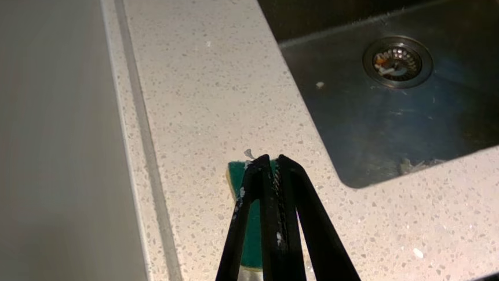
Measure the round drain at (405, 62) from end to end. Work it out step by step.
Physical span ≈ 11.9 cm
Edges: (363, 62), (432, 62)
Span in pixels = 432 - 363 = 69 px
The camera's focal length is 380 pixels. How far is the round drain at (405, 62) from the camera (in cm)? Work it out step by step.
Depth = focal length · physical span / span in pixels = 380 · 11.9 / 69 = 65.5 cm
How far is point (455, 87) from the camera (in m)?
0.626
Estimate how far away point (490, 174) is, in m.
0.322
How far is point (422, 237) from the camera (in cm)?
30.6
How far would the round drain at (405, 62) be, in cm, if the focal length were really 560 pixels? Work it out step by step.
Depth = focal length · physical span / span in pixels = 560 · 11.9 / 69 = 96.6 cm
